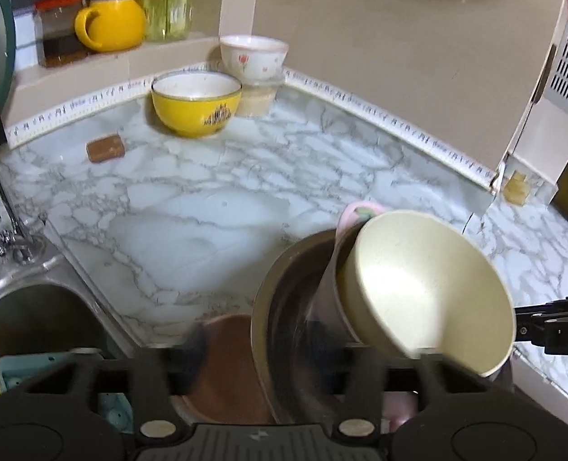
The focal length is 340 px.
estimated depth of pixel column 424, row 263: 215 mm
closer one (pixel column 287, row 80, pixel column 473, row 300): pixel column 473, row 300
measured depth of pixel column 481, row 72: 364 mm
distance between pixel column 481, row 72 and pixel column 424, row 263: 327 mm
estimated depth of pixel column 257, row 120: 545 mm
